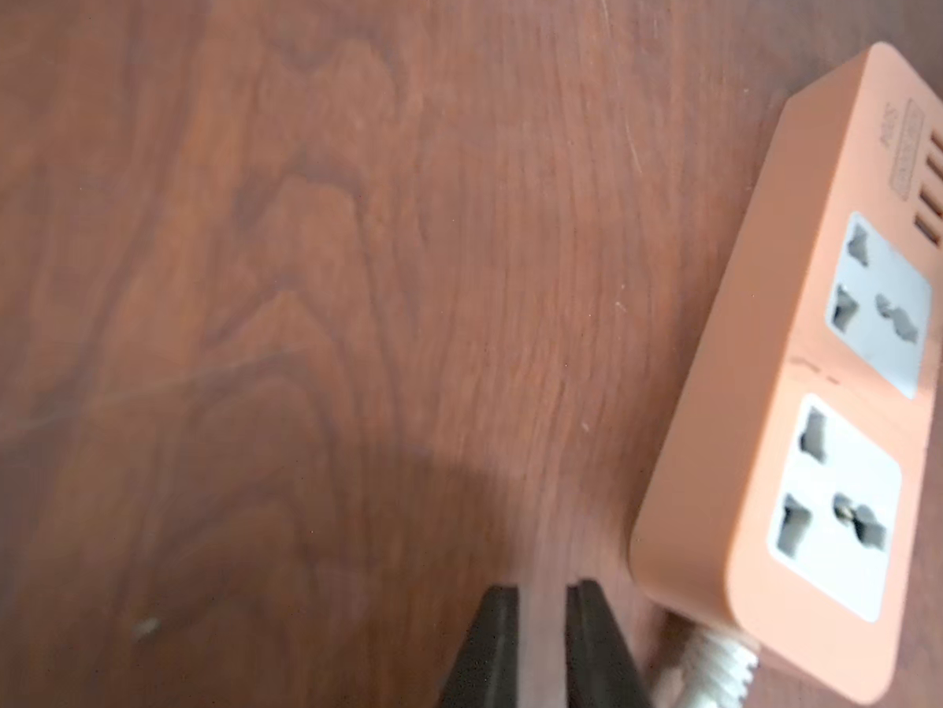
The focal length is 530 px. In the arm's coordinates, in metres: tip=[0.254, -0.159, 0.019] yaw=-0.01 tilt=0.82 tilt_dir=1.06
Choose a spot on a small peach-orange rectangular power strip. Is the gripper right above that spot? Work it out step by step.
Small peach-orange rectangular power strip: at (776, 523)
Where the gripper would land: (521, 577)
Error right in the image ≈ 0.039 m
Error up in the image ≈ 0.010 m
Image right, in the arm's axes = (cos(yaw), sin(yaw)) = (cos(-0.01), sin(-0.01)) = (1.000, -0.010)
Image up, in the arm's axes = (-sin(yaw), cos(yaw)) = (0.010, 1.000)
Move = error right × image right + error up × image up = 0.039 × (1.000, -0.010) + 0.010 × (0.010, 1.000) = (0.039, 0.010) m
Target = tip + move = (0.254, -0.159) + (0.039, 0.010) = (0.293, -0.149) m
Distance to move = √(0.039² + 0.010²) = 0.040 m
Lined up (within 0.02 m)? 0.040 ≥ 0.02, so no
